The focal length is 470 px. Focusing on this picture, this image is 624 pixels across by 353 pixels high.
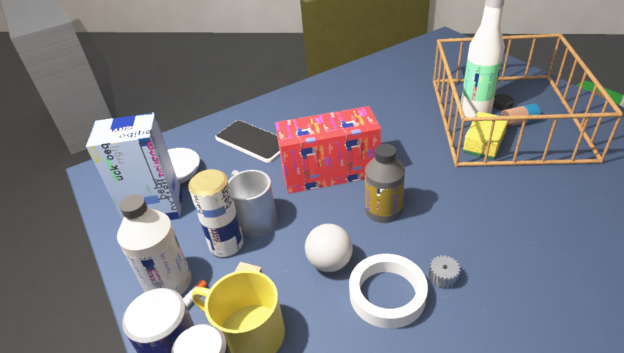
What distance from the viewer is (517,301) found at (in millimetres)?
616

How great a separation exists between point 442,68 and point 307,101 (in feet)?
1.061

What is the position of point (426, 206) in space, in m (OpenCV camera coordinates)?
(0.183, 0.048, 0.758)

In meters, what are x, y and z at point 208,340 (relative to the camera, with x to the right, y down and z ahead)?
(-0.100, 0.160, 0.460)

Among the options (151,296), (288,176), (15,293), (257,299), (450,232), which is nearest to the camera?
(151,296)

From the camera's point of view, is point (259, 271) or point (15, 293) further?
point (15, 293)

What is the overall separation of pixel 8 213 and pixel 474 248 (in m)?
2.229

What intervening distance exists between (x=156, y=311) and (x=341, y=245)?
0.250 meters

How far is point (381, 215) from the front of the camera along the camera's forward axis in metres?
0.727

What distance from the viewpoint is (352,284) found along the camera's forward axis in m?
0.628

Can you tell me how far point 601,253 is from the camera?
66.3cm

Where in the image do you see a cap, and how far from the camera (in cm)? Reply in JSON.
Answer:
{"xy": [502, 101], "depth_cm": 93.6}

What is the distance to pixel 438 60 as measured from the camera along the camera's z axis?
43.62 inches

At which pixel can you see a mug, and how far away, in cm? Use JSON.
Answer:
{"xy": [255, 209], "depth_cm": 69.9}

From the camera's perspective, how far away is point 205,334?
465 mm

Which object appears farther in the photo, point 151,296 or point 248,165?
point 248,165

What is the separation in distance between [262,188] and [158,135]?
0.178m

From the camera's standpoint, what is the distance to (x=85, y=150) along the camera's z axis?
2527 millimetres

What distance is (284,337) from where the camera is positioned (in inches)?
23.76

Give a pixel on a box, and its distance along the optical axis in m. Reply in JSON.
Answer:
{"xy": [135, 162], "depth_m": 0.695}
